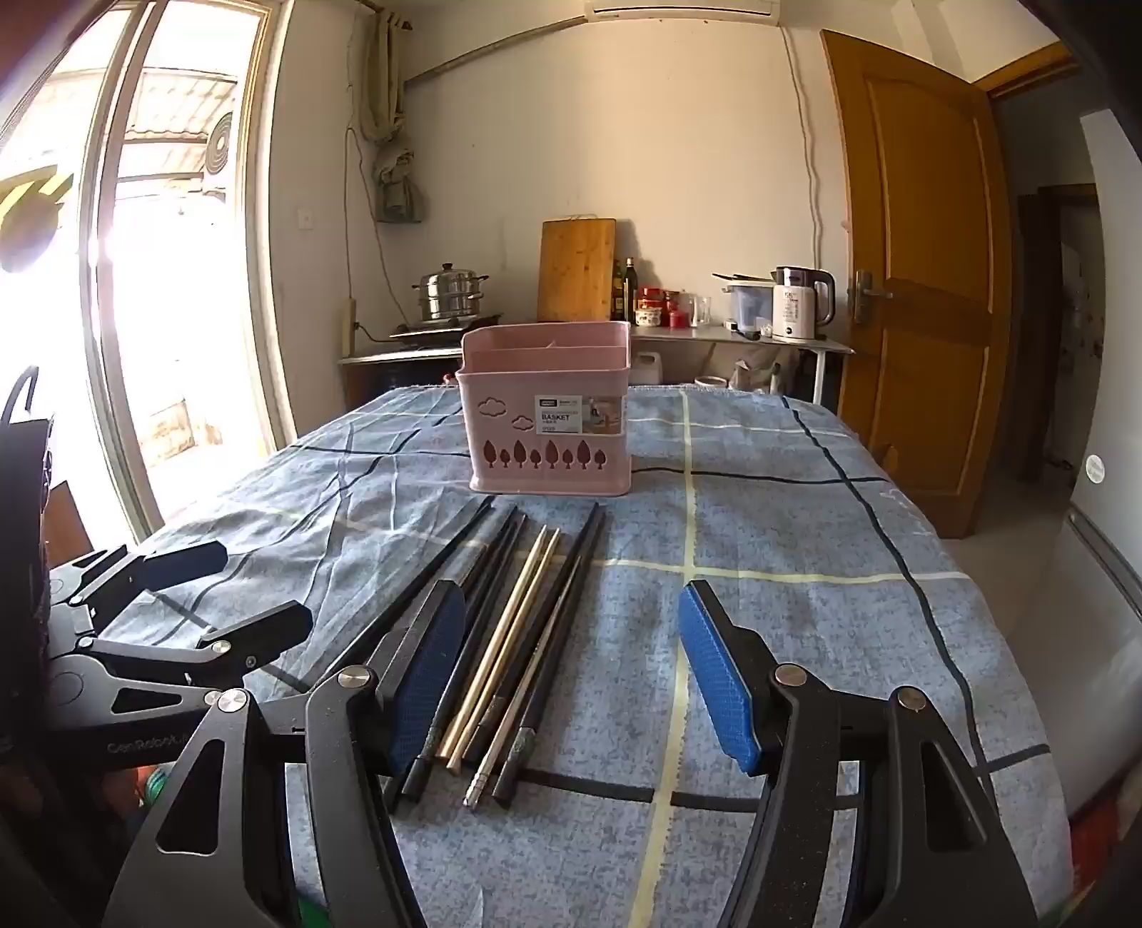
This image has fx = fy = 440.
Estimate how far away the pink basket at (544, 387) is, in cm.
37.8
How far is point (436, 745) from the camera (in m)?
0.17
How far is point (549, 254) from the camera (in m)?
1.63
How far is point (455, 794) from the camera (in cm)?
14.3
